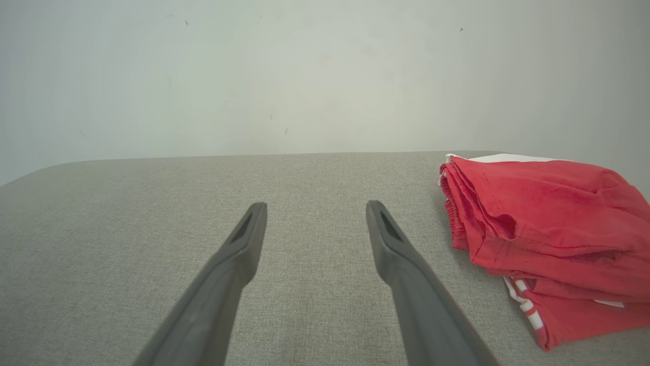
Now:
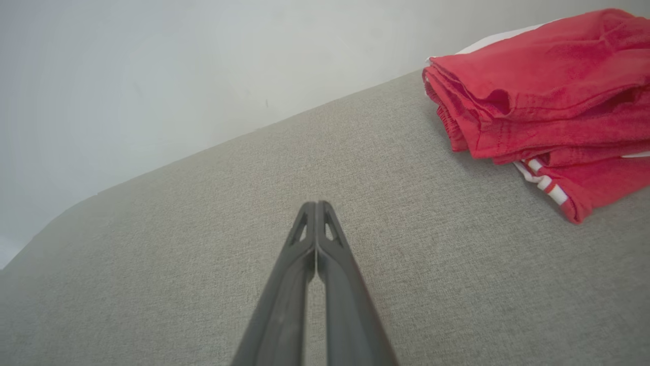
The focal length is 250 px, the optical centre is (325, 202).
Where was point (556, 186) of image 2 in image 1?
[536, 312]
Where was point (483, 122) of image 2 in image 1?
[488, 236]
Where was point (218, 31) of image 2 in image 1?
[266, 57]
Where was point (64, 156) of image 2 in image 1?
[72, 113]
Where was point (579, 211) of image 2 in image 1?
[550, 340]
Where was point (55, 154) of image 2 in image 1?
[64, 108]
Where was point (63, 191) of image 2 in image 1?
[56, 145]
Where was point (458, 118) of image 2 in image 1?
[465, 222]
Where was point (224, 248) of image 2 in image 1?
hidden
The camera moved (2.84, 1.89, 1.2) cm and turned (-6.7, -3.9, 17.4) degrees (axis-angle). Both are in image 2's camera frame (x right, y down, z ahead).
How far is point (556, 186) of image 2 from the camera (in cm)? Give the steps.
In image 1: (536, 312)
Lens distortion: too large to triangulate
Depth by eye: about 15.5 cm
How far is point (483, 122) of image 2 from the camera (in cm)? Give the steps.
In image 1: (488, 236)
Lens distortion: small
Without the rotation = (488, 236) rotated by (6.7, 3.9, -17.4) degrees = (512, 153)
Shift in y = 153 - 122 = 31 px
Pixels from centre = 153 - 202 = -49 px
Depth = (focal length * move down - pixels from centre * move ahead) / shift = (250 * 1.89 - (-49) * 1.2) / 31 = (472.5 - (-58.8)) / 31 = 531.3 / 31 = 17.1 cm
